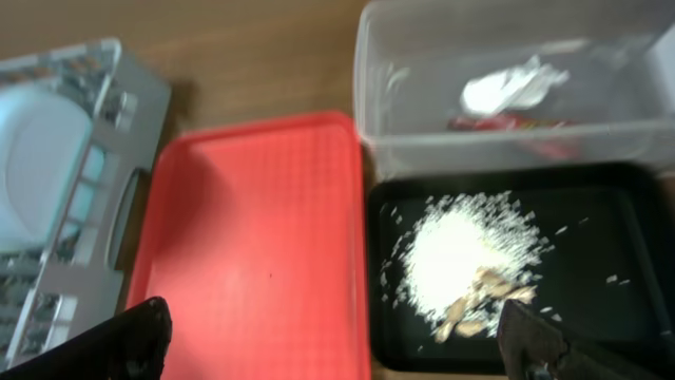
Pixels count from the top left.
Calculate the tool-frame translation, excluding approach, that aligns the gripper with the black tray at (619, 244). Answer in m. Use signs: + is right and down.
(0.272, 0.112)
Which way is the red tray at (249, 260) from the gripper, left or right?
left
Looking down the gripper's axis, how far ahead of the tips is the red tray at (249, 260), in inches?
10.6
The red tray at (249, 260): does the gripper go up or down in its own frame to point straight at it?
down
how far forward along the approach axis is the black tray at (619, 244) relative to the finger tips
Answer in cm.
20.4
